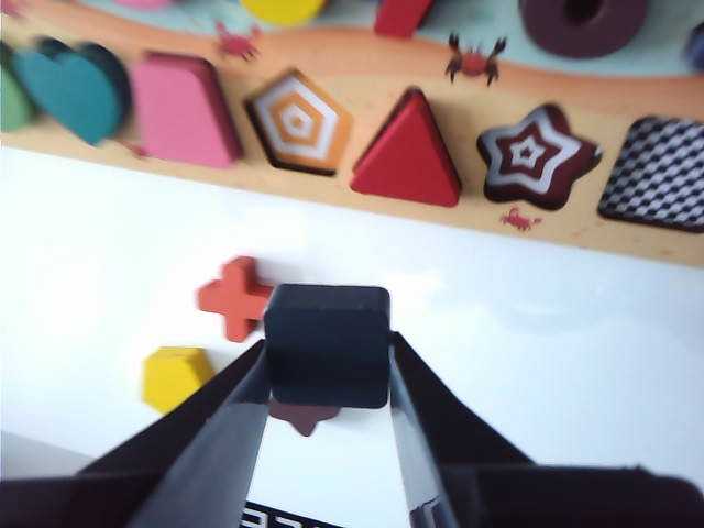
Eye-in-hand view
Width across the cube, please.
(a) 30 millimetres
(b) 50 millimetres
a
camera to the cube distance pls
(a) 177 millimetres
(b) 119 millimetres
b
